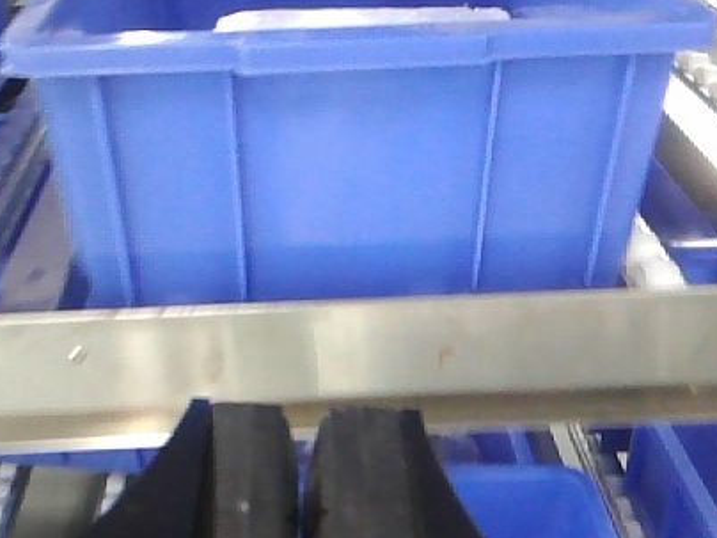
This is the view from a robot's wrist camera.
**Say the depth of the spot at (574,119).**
18.8 inches.

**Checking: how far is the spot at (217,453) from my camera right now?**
4.2 inches.

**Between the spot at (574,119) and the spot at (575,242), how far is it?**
3.1 inches.

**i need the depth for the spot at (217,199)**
19.1 inches.

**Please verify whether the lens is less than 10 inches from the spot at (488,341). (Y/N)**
N.

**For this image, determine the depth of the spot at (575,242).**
20.6 inches.

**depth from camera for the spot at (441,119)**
18.5 inches.

